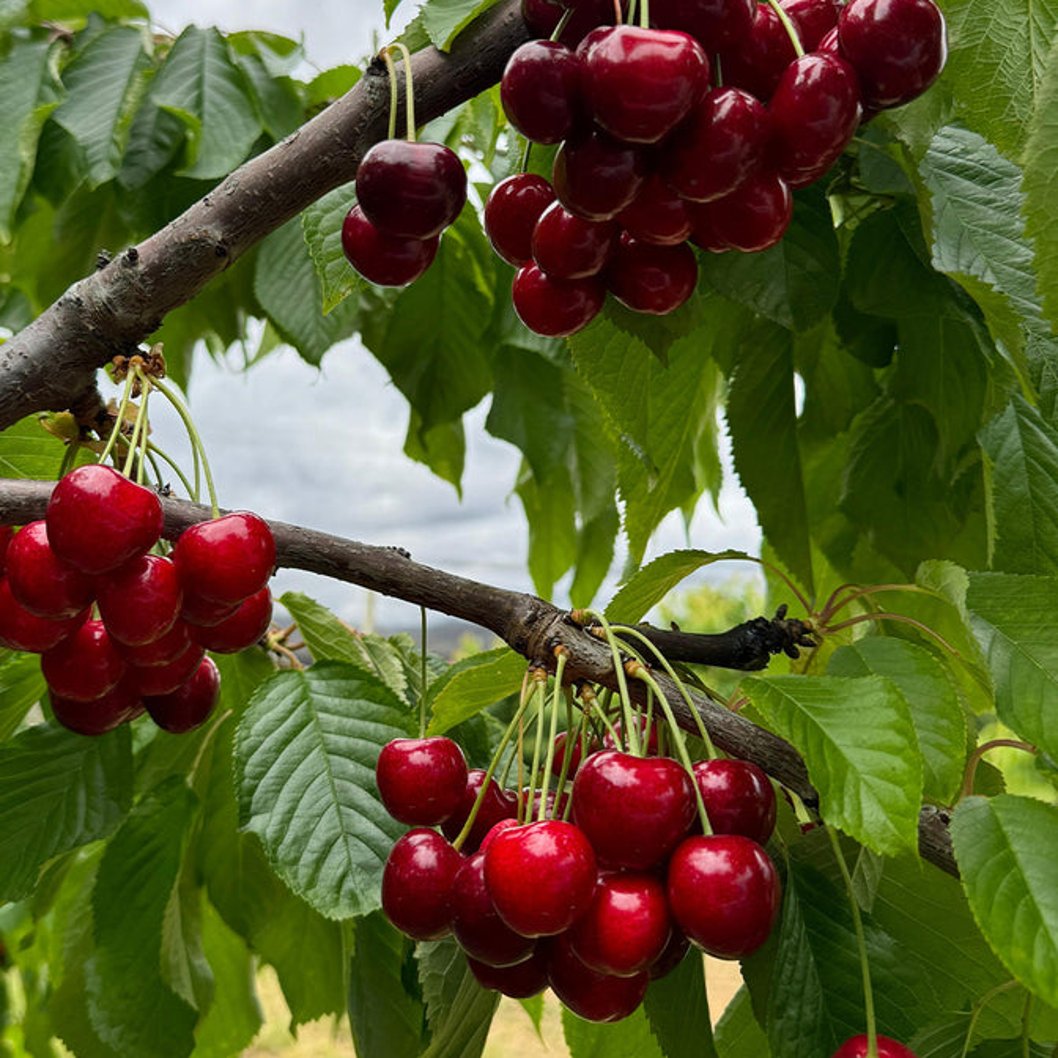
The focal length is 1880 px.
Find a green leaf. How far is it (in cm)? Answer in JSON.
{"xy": [320, 783], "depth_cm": 51.0}
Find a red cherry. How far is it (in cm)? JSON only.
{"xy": [633, 806], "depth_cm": 39.6}
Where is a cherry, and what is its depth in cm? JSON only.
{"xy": [643, 81], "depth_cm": 37.2}
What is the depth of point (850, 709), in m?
0.40
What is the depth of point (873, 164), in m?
0.54
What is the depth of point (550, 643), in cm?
44.3
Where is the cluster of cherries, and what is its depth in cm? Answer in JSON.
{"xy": [63, 600], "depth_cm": 43.8}
